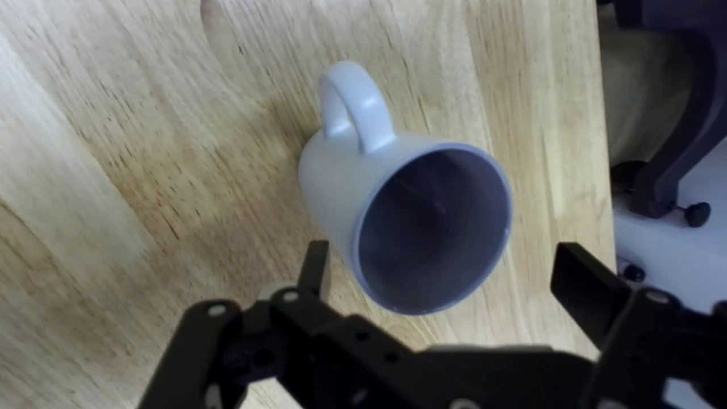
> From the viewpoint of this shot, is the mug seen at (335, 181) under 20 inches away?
Yes
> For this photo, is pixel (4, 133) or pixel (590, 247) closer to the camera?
pixel (4, 133)
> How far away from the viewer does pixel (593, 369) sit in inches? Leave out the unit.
3.2
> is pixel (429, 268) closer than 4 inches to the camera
No
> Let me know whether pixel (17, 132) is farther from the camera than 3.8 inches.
Yes
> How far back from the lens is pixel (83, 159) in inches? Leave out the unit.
9.3
